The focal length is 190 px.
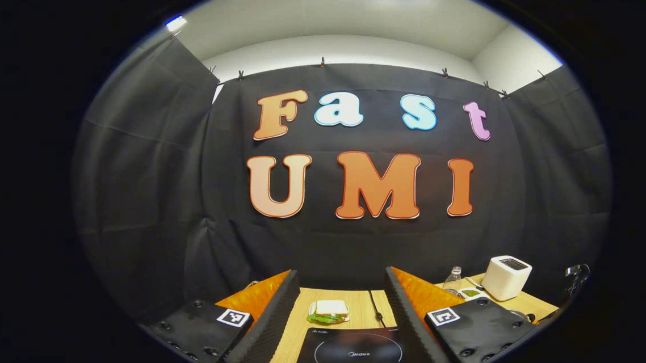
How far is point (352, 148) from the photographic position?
2.679 ft

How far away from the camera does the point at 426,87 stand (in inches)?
32.39

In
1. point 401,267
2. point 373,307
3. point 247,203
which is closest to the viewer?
point 373,307

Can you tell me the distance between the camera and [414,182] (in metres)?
0.741

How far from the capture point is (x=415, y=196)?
2.423ft

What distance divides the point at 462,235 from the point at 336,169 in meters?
0.757

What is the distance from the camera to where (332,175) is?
80.8cm

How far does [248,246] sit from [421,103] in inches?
49.71

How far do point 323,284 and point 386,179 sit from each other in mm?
644

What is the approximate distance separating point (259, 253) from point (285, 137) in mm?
677

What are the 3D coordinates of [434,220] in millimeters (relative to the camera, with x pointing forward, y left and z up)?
(723, -525, -205)

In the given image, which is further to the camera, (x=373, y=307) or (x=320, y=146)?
(x=320, y=146)

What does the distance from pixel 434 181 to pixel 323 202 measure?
536 mm

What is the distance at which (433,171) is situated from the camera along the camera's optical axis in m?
0.741

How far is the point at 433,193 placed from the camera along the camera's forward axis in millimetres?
733

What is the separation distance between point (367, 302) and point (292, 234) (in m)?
0.473

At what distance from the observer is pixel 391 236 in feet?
2.432

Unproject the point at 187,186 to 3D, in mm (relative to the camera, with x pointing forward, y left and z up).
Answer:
(774, 734, -18)

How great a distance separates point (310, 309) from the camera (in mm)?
486

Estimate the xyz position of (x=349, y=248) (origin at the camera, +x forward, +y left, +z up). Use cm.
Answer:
(75.8, -11.8, -34.3)

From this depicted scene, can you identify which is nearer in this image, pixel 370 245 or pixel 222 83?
pixel 370 245

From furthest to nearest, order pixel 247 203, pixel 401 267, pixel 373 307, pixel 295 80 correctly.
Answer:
1. pixel 295 80
2. pixel 247 203
3. pixel 401 267
4. pixel 373 307
